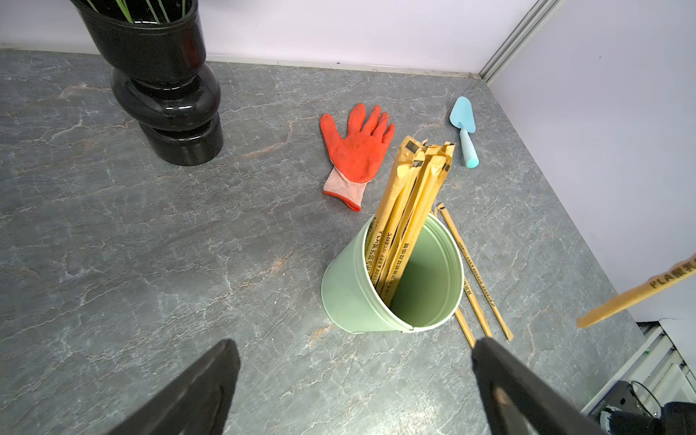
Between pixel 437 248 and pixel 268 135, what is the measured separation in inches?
12.53

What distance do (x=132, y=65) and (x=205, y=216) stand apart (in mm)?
166

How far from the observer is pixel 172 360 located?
25.7cm

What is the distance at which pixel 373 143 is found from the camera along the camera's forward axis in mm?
455

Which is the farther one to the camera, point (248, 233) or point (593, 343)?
point (593, 343)

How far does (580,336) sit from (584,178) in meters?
0.339

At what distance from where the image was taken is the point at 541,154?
641mm

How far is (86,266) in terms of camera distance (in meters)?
0.265

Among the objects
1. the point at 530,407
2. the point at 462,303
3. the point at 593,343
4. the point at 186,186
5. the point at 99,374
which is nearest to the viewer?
the point at 530,407

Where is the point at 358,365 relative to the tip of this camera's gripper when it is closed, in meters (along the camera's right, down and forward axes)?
(0.010, 0.131, 0.216)

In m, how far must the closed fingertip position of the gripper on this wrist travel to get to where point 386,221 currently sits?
0.125

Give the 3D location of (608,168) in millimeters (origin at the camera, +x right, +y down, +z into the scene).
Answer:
(566, -95, 537)

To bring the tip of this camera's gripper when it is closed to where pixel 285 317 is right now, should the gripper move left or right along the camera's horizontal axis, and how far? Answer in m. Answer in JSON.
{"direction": "left", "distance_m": 0.082}

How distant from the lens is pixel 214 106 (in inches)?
11.53

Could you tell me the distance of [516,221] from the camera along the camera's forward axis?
52.1 centimetres

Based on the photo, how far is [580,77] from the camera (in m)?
0.564

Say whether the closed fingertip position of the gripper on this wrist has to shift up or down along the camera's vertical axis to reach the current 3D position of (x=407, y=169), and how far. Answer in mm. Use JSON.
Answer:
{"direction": "up", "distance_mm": 81}

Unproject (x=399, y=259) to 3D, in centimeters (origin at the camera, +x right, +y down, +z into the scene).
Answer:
(4.7, 4.1, 23.8)

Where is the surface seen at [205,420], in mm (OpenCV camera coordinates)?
(-47, 63, 79)

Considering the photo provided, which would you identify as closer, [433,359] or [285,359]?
[285,359]

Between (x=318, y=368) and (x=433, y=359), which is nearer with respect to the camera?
(x=318, y=368)

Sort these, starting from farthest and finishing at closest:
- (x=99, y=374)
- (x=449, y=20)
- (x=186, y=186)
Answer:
(x=449, y=20) > (x=186, y=186) > (x=99, y=374)

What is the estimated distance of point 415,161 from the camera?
18.1cm

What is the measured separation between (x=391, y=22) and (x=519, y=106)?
42.4cm

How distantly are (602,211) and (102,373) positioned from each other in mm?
880

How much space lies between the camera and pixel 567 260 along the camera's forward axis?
52.6 centimetres

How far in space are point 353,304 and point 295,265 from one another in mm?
133
